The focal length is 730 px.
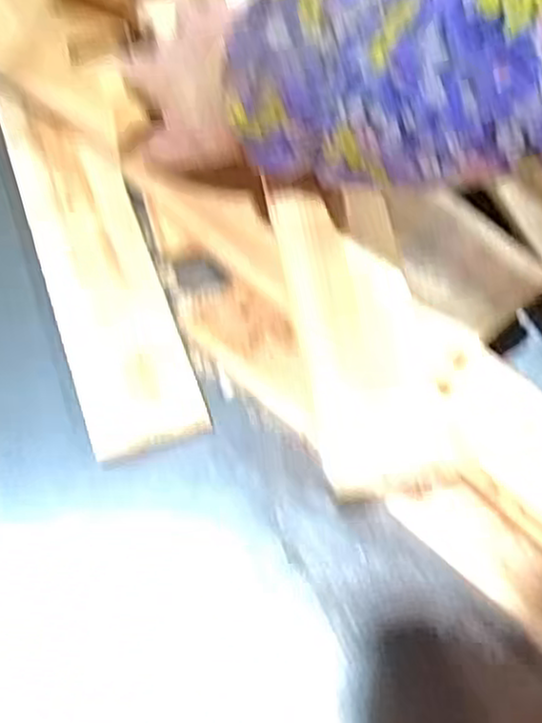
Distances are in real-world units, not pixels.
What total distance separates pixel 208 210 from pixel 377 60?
20.4cm

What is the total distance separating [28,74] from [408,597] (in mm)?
500

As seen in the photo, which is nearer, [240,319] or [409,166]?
[409,166]

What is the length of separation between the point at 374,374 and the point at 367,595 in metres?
0.145

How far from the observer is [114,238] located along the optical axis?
1.815 ft

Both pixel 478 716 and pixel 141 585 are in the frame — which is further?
pixel 141 585

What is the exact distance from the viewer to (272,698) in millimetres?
438

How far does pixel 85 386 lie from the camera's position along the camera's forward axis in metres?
0.539

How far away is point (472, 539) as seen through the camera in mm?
448

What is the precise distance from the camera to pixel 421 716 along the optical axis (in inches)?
16.49

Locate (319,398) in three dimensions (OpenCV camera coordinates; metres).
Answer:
(0.033, 0.025, 0.493)

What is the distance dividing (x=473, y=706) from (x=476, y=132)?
31.5cm

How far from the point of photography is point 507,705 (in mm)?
415

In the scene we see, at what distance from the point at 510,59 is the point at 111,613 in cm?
39.5

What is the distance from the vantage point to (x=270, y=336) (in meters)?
0.517

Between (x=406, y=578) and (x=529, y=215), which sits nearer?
(x=406, y=578)

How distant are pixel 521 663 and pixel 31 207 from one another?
47.9 centimetres

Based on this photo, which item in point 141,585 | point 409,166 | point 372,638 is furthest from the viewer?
point 141,585

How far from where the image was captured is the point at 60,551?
499 millimetres

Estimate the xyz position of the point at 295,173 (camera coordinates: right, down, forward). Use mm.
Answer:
(16, -123, 486)

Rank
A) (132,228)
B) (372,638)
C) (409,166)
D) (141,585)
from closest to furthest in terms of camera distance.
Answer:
(409,166), (372,638), (141,585), (132,228)

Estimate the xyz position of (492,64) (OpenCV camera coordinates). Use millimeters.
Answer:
(94, -125, 316)

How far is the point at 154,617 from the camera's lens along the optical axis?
1.564 feet
